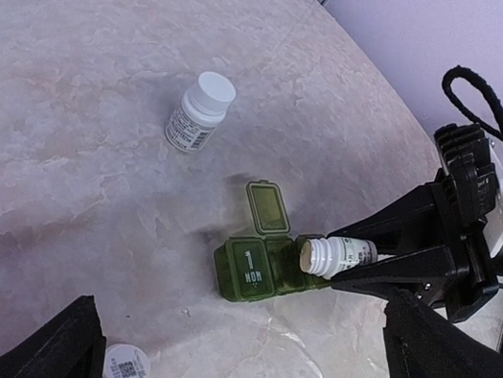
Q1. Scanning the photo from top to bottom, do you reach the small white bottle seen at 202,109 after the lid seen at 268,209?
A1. no

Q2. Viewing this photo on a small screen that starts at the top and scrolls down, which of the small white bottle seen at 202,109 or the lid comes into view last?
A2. the lid

